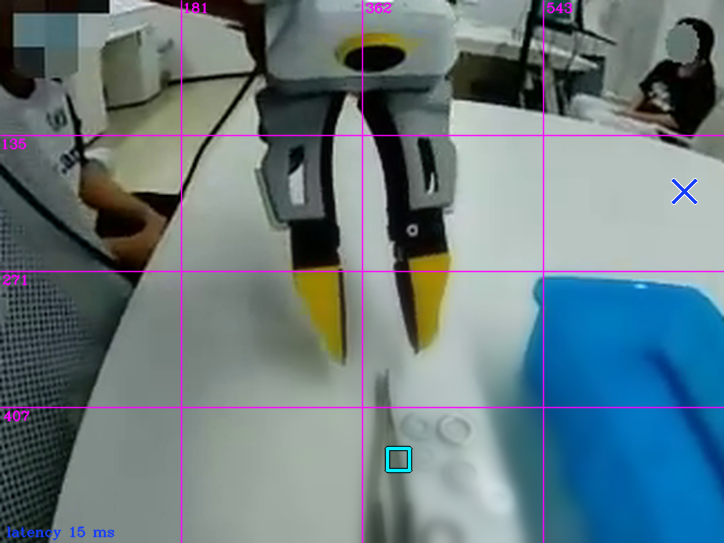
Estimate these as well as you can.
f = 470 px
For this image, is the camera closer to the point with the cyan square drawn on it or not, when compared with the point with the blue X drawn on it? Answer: Yes
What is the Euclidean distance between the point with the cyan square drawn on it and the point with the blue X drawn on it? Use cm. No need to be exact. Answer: 59 cm
